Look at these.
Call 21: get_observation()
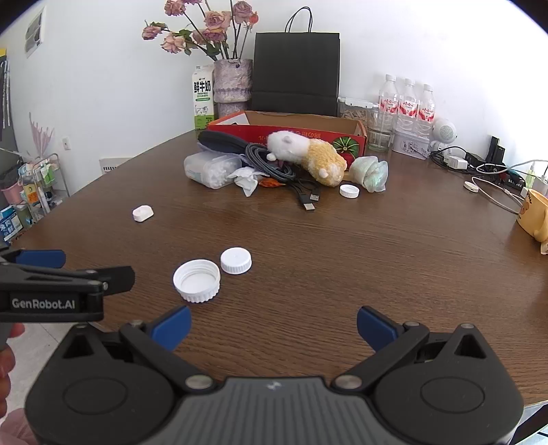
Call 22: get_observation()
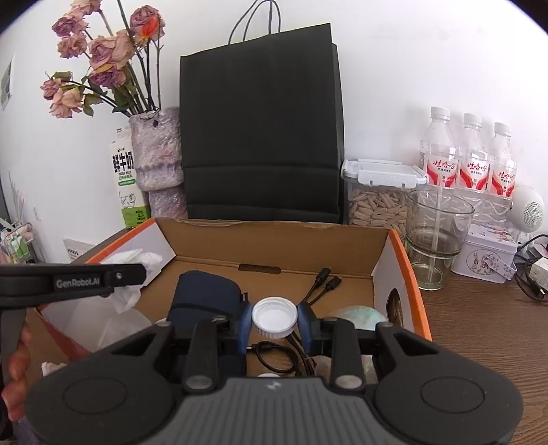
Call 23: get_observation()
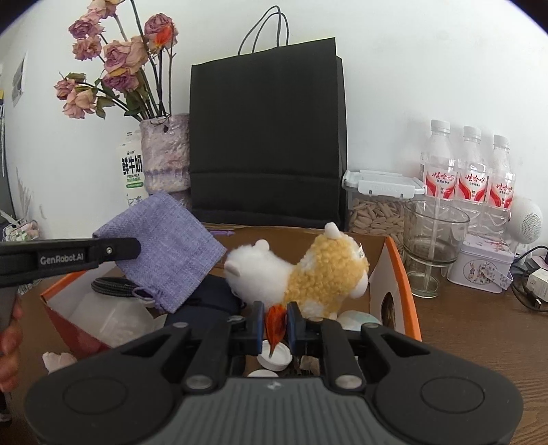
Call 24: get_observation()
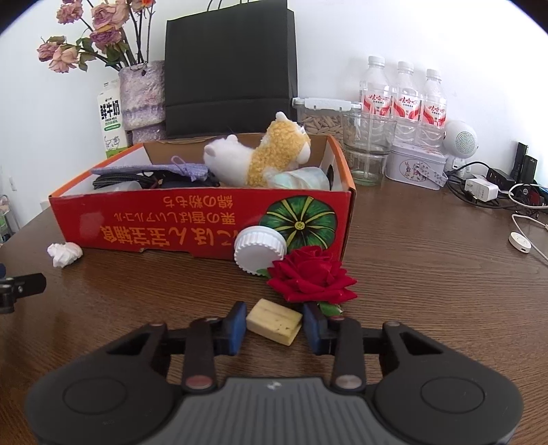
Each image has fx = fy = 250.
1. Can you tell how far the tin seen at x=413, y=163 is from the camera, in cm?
About 36.9 cm from the camera.
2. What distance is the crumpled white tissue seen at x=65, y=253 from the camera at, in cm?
It's roughly 20.5 cm from the lens.
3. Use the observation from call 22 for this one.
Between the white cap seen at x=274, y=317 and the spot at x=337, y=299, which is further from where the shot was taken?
The spot at x=337, y=299, by depth.
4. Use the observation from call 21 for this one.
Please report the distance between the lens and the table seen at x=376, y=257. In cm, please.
Estimated at 26.1 cm.
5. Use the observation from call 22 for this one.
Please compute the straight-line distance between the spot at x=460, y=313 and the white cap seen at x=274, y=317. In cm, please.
The distance is about 24.4 cm.
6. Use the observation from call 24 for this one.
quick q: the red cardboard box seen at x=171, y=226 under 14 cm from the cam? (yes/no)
no
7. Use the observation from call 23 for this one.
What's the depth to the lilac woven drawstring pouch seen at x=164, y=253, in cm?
Close to 22.2 cm.
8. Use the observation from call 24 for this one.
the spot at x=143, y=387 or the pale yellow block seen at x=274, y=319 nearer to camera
The spot at x=143, y=387 is closer to the camera.
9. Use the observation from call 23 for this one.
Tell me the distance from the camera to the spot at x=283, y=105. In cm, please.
Somewhere near 31.6 cm.
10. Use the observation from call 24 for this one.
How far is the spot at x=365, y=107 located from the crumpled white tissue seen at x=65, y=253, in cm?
About 51.7 cm apart.
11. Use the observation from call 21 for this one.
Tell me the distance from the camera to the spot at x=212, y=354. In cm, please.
Close to 17.2 cm.
